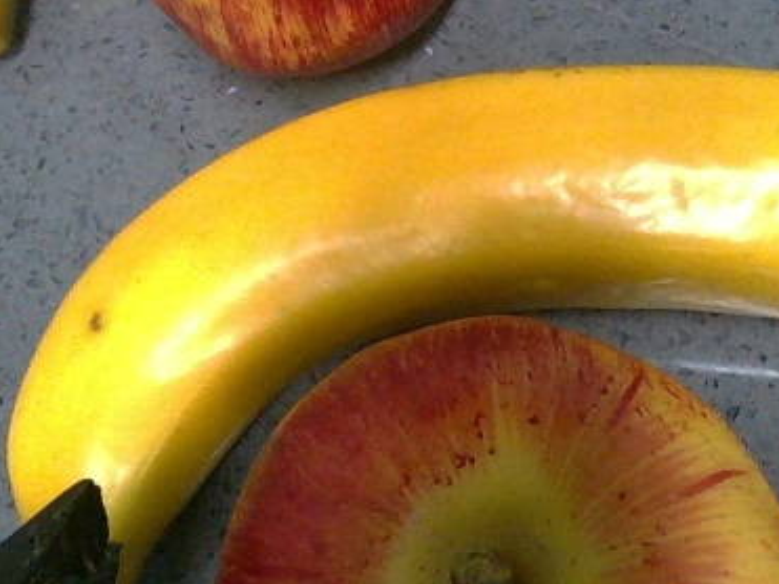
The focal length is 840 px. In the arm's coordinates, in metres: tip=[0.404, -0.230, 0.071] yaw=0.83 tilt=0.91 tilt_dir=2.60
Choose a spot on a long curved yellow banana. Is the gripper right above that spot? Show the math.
Long curved yellow banana: at (536, 217)
Where the gripper would land: (438, 489)
Offset right in the picture: about 0.013 m
Offset up in the picture: about 0.042 m
Picture right, in the arm's axes = (cos(yaw), sin(yaw)) = (cos(0.83), sin(0.83)) = (0.675, 0.738)
Picture up, in the arm's axes = (-sin(yaw), cos(yaw)) = (-0.738, 0.675)
Move = offset right * picture right + offset up * picture up = 0.013 * (0.675, 0.738) + 0.042 * (-0.738, 0.675) = (-0.022, 0.038) m
Target = tip + move = (0.404, -0.230) + (-0.022, 0.038) = (0.382, -0.192) m
Distance to move = sqrt((-0.022)^2 + 0.038^2) = 0.044 m
Lined up (within 0.02 m)? 0.044 >= 0.02, so no
